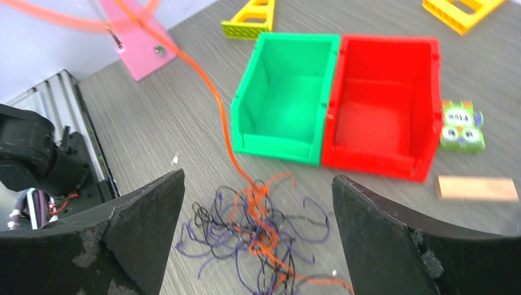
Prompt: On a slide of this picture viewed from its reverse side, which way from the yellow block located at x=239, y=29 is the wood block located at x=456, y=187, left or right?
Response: Left

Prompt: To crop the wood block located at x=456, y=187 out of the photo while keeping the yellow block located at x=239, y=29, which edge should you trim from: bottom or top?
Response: Bottom

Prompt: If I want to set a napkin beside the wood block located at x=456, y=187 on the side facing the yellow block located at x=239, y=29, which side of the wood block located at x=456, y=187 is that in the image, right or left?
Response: Left

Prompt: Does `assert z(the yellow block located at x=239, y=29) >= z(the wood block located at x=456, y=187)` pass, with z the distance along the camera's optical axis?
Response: Yes

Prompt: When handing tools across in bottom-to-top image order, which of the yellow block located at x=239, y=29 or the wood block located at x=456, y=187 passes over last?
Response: The yellow block

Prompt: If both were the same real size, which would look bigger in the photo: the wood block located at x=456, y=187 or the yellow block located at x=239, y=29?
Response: The wood block

